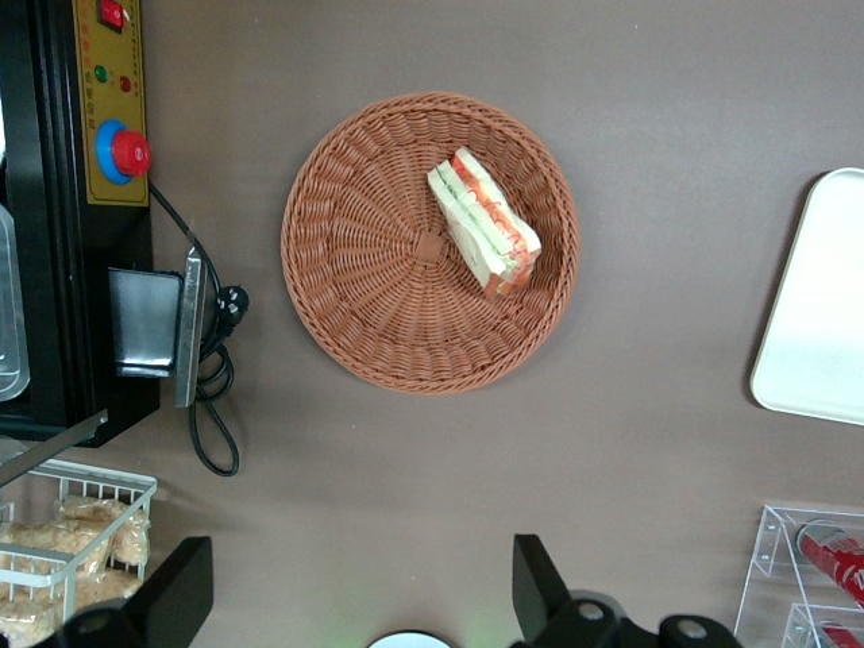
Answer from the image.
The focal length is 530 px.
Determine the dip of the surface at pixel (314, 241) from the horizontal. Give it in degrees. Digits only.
54
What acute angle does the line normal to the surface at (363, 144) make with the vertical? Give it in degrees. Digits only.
56
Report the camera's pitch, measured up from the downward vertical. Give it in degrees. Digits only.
11
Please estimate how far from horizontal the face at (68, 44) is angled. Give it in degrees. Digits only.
90
